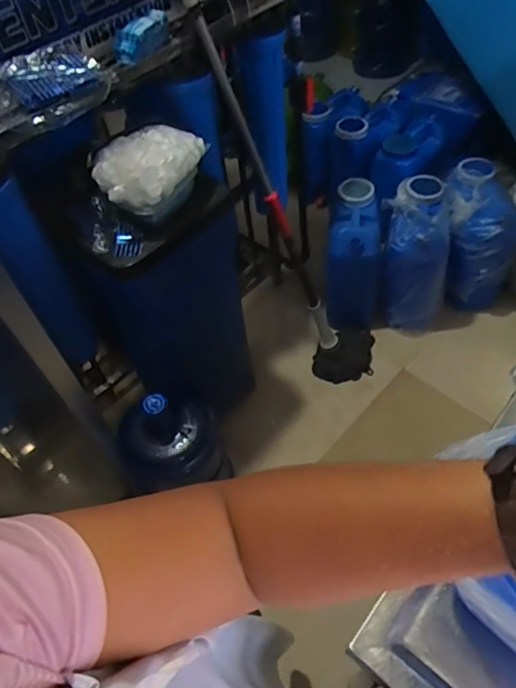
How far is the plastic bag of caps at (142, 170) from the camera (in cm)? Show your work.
Edge pixels: (109, 200), (194, 134)
Actual size ≈ 21.4 cm
Apparent size = √((194 - 109)² + (200 - 134)²) = 108 px
Focal length ≈ 500 px
Depth = focal length · actual size / apparent size = 500 · 21.4 / 108 = 99.1 cm
